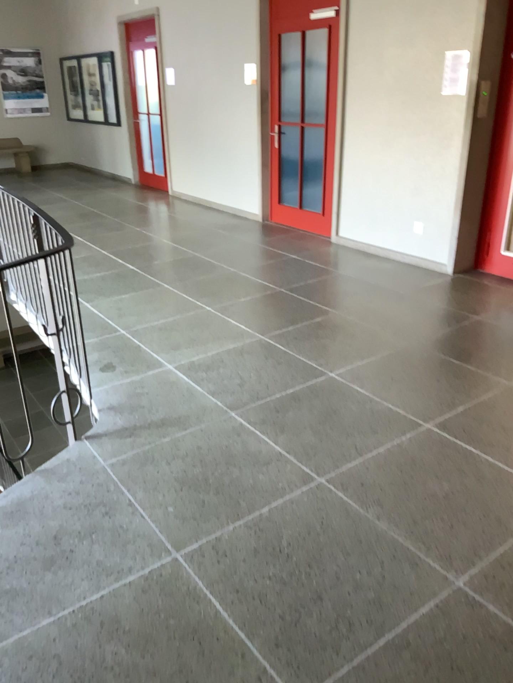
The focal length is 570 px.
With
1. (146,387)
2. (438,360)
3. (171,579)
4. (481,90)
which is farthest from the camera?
(481,90)

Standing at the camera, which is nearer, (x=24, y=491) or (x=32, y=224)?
(x=24, y=491)

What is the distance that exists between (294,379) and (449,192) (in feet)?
8.08

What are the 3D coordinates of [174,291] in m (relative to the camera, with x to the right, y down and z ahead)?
(-0.67, -0.35, 4.67)

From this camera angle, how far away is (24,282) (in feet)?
14.0

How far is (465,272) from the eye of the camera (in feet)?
16.1

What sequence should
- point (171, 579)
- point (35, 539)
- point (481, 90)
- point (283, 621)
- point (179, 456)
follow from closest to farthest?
point (283, 621), point (171, 579), point (35, 539), point (179, 456), point (481, 90)

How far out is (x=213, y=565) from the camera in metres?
1.99

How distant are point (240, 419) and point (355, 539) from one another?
95cm

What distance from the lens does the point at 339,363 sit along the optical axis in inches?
135

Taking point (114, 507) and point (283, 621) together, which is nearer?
point (283, 621)

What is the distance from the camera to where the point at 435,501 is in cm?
229

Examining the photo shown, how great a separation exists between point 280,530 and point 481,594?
708 millimetres

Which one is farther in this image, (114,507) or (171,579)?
(114,507)

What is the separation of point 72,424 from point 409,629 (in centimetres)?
169

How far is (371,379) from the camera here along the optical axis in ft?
10.6

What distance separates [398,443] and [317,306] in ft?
5.83

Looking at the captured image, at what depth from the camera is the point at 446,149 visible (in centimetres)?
466

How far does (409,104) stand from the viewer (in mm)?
4918

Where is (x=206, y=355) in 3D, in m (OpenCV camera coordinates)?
(-0.31, 0.13, 3.55)

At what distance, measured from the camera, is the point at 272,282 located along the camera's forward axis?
481cm

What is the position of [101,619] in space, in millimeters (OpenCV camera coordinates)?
(-481, 892, 1790)

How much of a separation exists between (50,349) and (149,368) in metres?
0.94
